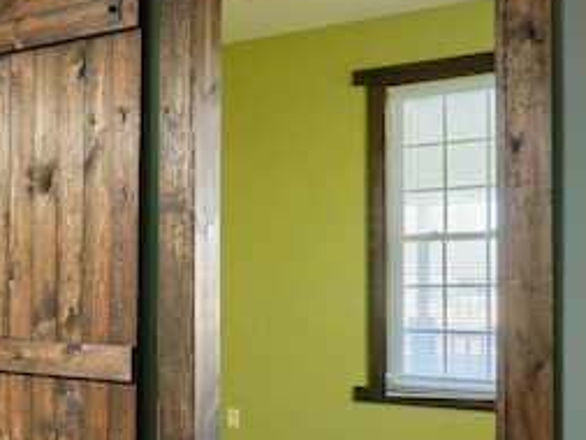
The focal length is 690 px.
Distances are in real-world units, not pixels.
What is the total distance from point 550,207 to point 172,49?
1.01 metres

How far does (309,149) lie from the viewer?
4.58 m

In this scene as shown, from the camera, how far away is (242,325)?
4.62m

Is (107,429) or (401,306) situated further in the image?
(401,306)

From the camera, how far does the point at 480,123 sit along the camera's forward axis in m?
4.25

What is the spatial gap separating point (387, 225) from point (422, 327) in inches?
26.0

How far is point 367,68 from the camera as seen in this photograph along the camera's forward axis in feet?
14.7

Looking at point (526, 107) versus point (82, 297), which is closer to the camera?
point (526, 107)

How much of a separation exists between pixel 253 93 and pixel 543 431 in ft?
12.0

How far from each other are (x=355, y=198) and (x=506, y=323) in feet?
9.57

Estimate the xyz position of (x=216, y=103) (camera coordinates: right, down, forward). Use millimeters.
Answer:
(-219, -311, 1927)

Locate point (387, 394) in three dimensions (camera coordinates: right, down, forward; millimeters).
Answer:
(562, 1076, 4146)

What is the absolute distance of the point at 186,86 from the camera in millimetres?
1827

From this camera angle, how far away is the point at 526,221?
1.51 m

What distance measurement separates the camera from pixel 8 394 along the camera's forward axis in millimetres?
1894

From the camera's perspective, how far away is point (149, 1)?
1.92 meters

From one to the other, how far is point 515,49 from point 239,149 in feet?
10.9

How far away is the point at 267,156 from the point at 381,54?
939 mm

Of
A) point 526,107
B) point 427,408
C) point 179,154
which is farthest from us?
point 427,408

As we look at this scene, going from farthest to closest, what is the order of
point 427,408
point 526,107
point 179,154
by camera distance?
point 427,408 → point 179,154 → point 526,107

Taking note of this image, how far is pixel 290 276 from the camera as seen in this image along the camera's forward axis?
4.50m

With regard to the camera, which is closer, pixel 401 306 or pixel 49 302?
pixel 49 302

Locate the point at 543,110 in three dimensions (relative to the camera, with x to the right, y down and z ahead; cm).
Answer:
(50, -21, 153)
